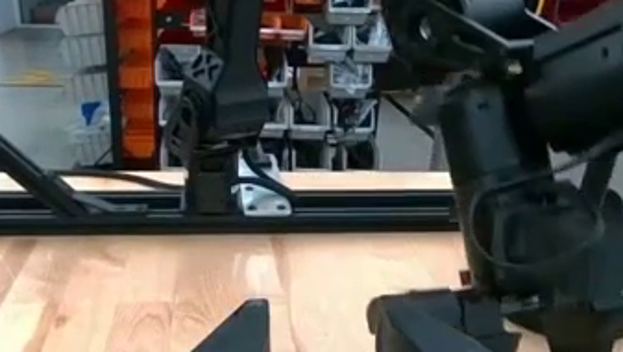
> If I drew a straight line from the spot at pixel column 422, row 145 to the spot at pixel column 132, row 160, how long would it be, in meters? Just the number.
1.6
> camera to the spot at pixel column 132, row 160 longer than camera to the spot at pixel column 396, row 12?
Yes.
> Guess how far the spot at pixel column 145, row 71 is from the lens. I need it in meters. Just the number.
2.5
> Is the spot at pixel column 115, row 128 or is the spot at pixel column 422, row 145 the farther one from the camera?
spot at pixel column 422, row 145
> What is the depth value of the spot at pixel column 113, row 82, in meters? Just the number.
2.5
